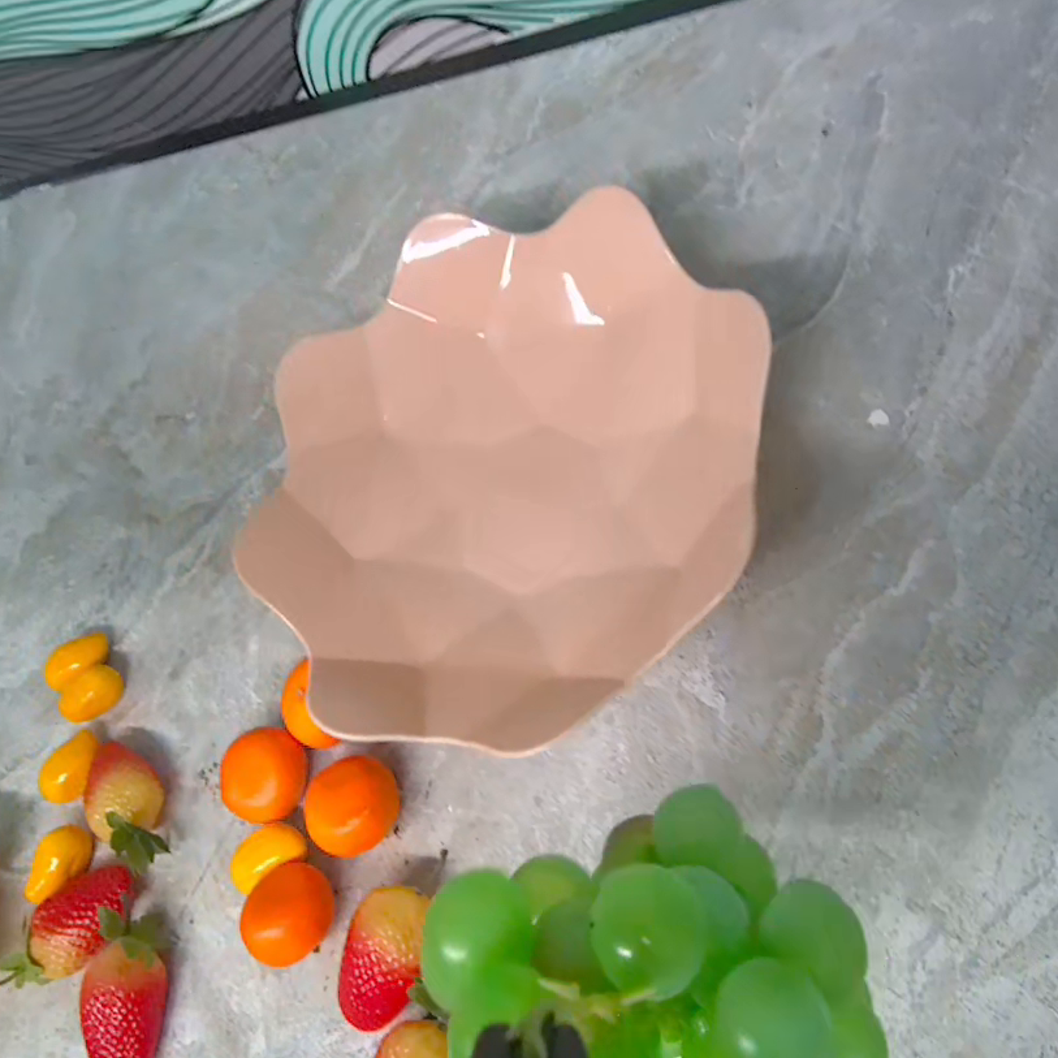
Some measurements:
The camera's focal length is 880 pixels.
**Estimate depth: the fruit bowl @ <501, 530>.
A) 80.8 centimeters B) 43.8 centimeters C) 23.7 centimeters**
B)

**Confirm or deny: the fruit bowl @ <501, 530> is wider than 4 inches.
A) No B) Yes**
B)

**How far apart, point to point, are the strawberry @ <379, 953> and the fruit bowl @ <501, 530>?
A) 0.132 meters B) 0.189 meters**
B)

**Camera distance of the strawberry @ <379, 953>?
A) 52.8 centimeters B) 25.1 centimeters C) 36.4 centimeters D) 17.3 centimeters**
C)

